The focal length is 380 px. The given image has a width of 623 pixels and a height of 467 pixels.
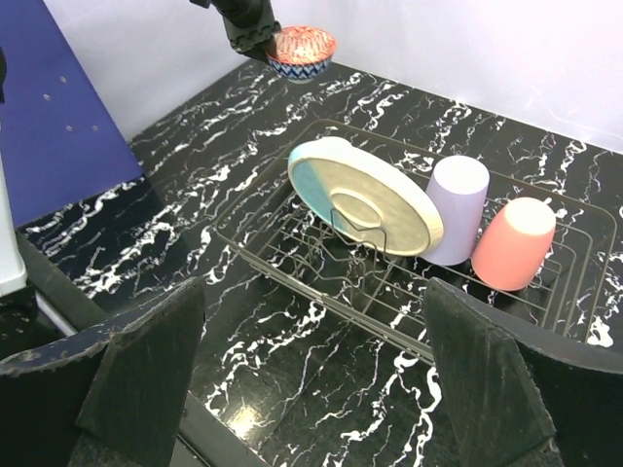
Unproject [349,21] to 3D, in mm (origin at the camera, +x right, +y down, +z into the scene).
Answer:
(71, -446, 781)

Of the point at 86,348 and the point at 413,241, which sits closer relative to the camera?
the point at 86,348

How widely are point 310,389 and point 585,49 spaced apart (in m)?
0.64

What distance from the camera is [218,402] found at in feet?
1.47

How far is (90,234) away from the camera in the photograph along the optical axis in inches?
24.37

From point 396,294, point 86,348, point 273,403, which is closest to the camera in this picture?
point 86,348

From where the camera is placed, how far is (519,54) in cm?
63.1

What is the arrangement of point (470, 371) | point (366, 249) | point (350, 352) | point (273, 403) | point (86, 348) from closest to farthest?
point (86, 348), point (470, 371), point (273, 403), point (350, 352), point (366, 249)

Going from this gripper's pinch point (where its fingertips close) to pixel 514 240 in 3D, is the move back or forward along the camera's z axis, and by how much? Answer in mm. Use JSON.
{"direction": "forward", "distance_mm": 265}

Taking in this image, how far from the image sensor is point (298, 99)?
2.627 ft

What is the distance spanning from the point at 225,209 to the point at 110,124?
22.6cm

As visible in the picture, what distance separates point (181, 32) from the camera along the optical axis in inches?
30.43

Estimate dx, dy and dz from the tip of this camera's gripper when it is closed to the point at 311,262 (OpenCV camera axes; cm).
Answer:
(-0.3, 1.6, 40.5)

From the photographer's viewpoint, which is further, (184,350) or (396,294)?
(396,294)

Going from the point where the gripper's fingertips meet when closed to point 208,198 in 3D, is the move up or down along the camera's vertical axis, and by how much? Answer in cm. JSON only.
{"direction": "up", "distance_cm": 8.5}

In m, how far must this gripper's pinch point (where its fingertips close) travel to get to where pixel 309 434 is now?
0.34

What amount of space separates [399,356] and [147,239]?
420 mm

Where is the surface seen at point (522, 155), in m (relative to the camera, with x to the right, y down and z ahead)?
(0.357, -0.143, 0.653)

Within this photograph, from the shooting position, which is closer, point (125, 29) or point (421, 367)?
point (421, 367)

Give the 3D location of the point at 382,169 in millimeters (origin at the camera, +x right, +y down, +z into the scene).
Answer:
(65, -66, 369)

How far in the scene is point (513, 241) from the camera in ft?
1.36

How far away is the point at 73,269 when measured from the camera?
580 mm

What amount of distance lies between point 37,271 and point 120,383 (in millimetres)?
628

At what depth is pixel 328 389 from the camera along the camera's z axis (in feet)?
1.46

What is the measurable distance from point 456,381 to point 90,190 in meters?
0.71

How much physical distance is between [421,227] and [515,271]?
5.34 inches

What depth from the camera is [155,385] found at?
0.10m
